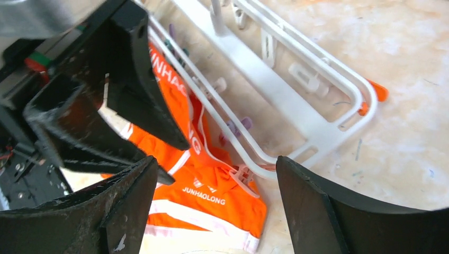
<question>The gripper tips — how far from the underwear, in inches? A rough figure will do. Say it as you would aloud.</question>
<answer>six inches</answer>
